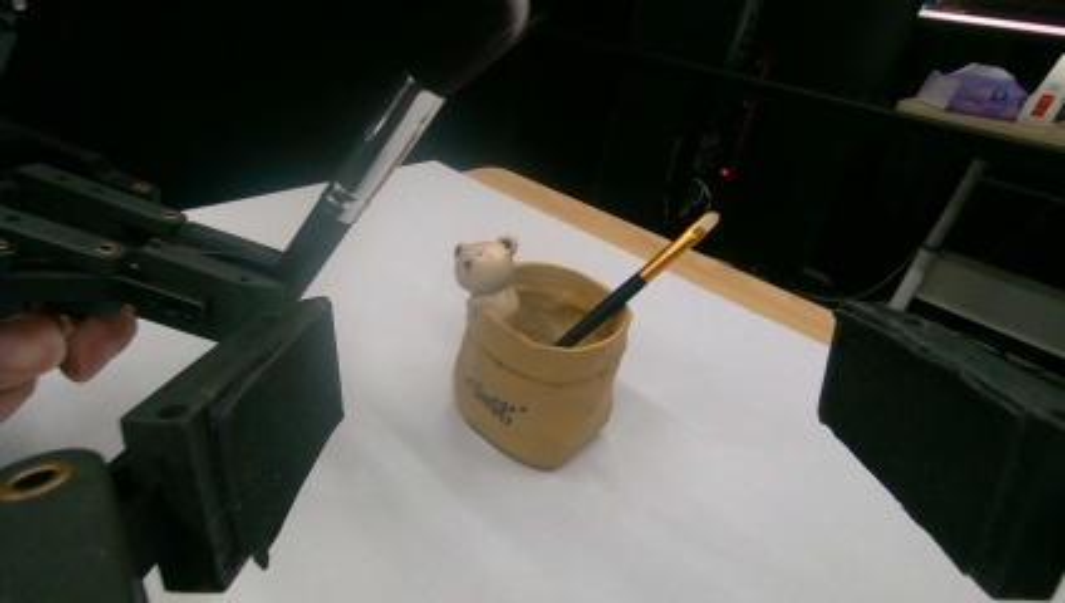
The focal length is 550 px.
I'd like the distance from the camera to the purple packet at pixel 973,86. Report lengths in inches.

37.4

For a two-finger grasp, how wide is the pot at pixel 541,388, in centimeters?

7.6

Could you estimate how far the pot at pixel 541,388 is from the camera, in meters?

0.242

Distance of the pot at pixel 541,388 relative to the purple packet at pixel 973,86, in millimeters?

1127

